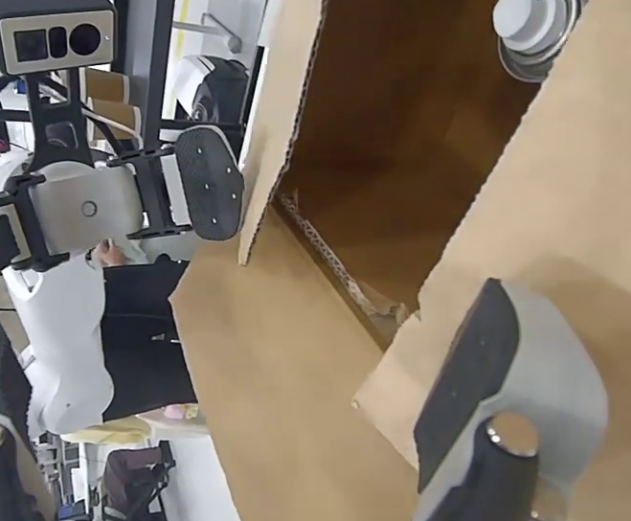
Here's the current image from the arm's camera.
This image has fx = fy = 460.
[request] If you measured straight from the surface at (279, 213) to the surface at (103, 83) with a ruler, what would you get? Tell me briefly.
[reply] That's roughly 0.673m.
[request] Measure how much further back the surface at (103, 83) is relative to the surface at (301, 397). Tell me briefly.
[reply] The surface at (103, 83) sits 0.540m further back.
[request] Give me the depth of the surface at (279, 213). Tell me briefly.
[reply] I'd say 0.257m.
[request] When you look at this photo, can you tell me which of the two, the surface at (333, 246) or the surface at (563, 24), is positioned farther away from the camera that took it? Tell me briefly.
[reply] The surface at (333, 246), I'd say.
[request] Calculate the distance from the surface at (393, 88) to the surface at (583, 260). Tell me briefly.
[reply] Estimated: 0.185m.
